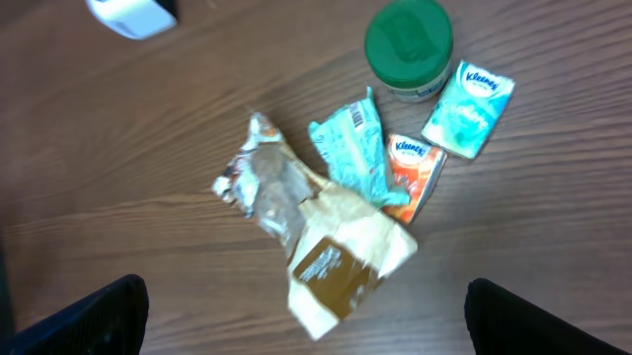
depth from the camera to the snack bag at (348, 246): 10.9 inches
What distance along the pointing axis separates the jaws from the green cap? 7.7 inches
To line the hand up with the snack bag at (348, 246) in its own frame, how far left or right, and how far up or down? 1.2 inches to the right / 3.9 inches down
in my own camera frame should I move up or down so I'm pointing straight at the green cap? up
